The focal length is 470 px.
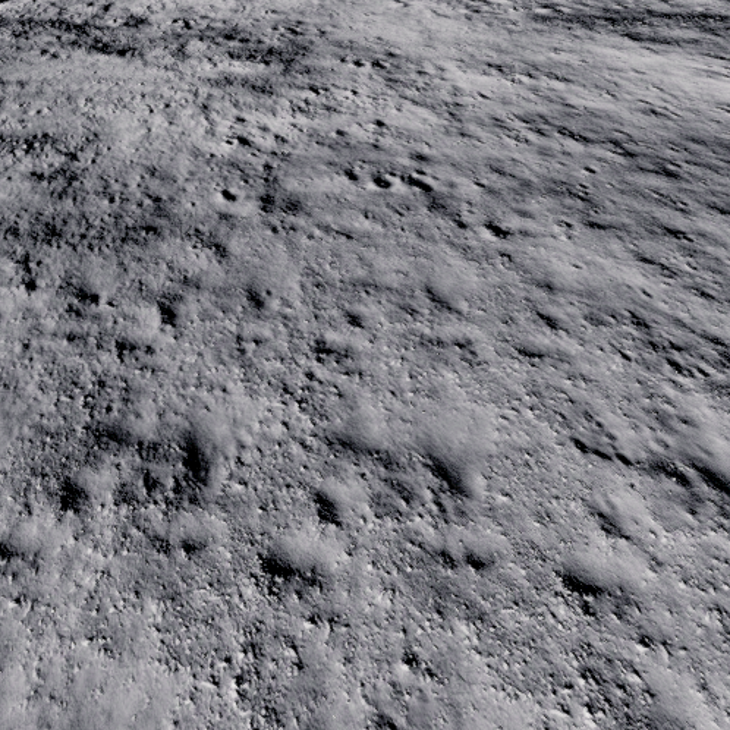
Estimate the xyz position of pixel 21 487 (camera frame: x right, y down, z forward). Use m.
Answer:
(-5.60, 1.96, 7.92)

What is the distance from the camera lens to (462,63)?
20258 mm

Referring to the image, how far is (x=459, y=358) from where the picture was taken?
9.06 m

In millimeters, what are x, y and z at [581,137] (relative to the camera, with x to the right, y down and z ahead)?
(7140, -7546, 14846)

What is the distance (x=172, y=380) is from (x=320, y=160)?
9.26 meters

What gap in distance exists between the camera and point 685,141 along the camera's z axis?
560 inches

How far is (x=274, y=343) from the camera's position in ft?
31.6

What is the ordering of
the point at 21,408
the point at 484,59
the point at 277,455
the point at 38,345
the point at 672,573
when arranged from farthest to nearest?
the point at 484,59 > the point at 38,345 > the point at 21,408 > the point at 277,455 > the point at 672,573

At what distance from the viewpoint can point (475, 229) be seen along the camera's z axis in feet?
38.8

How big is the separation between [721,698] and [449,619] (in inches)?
122

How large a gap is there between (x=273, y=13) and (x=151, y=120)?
1685 cm

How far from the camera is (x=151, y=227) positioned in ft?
42.1

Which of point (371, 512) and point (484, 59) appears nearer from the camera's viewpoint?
point (371, 512)

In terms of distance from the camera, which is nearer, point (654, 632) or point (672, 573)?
point (654, 632)

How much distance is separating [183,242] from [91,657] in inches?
364

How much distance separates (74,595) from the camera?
6778mm

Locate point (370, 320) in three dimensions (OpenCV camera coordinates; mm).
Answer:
(119, -980, 9909)

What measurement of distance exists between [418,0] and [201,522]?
3422cm

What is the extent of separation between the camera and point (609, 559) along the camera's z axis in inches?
258

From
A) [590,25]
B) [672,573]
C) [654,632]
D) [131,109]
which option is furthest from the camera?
[590,25]

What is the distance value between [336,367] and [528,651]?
535 centimetres

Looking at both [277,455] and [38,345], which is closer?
[277,455]

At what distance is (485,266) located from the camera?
426 inches
